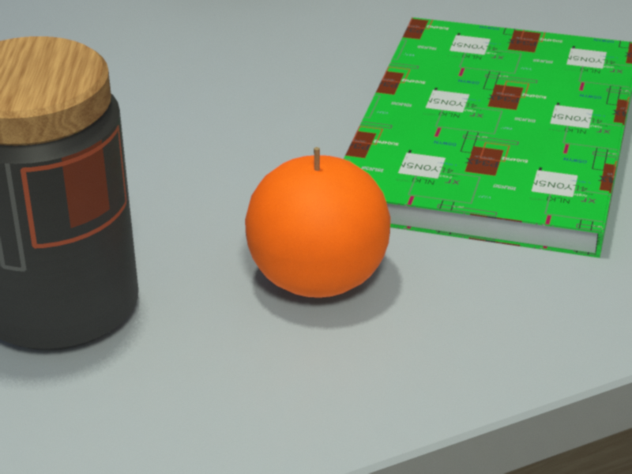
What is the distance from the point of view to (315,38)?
0.823m

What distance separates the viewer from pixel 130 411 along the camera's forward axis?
22.33 inches

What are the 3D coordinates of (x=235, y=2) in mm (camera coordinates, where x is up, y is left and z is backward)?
(140, 48, -861)

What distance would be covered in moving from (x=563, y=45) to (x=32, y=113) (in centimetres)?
35.1

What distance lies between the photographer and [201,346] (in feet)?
1.966

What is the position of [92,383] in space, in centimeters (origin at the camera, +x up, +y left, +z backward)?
(-5.9, 9.0, -58.1)

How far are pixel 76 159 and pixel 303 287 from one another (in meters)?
0.114

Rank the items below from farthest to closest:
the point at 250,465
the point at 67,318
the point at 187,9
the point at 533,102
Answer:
the point at 187,9
the point at 533,102
the point at 67,318
the point at 250,465

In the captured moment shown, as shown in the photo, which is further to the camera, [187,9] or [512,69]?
[187,9]

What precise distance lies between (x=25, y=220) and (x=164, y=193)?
14.6cm

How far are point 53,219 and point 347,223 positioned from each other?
11.9cm

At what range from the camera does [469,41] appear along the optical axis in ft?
2.581

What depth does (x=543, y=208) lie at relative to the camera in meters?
0.654

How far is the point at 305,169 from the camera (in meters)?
0.603

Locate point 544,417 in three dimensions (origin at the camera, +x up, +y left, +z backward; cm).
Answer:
(-7.1, -9.0, -56.8)

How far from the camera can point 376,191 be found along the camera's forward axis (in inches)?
23.91

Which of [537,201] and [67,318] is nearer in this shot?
[67,318]

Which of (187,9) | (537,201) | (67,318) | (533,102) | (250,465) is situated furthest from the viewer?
(187,9)

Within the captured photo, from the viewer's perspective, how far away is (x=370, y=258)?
0.602m

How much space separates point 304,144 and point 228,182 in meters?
0.050

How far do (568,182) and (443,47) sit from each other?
0.144m

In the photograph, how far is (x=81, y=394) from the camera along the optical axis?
1.889 ft

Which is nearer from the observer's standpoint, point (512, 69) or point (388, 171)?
point (388, 171)
